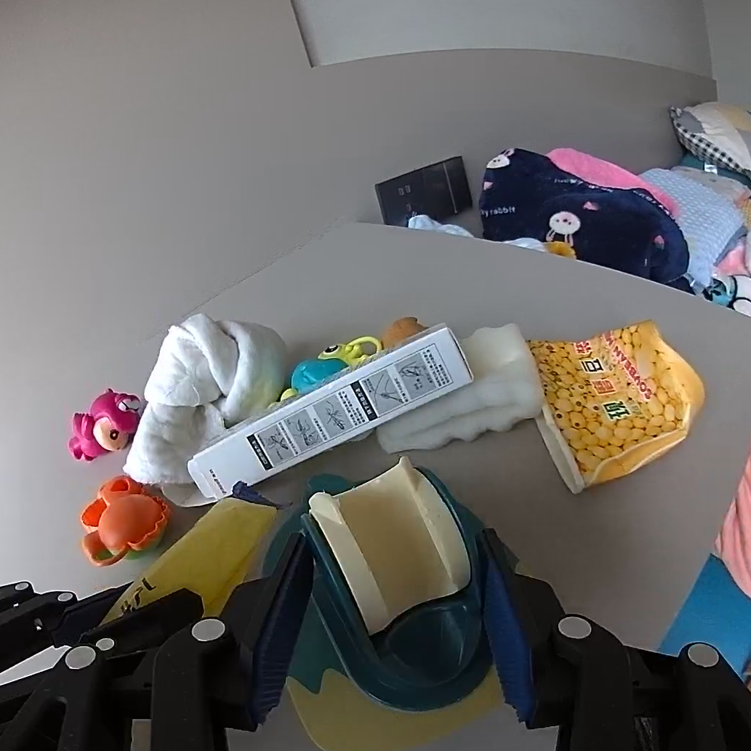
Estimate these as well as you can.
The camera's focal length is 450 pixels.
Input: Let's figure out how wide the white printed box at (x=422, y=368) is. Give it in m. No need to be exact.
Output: 0.03 metres wide.
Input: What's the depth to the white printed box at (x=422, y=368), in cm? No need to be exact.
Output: 19 centimetres from the camera.
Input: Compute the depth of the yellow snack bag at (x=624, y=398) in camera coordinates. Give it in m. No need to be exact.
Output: Around 0.20 metres.
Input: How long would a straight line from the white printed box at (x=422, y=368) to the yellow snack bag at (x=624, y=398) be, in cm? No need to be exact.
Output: Best guess: 10 centimetres.
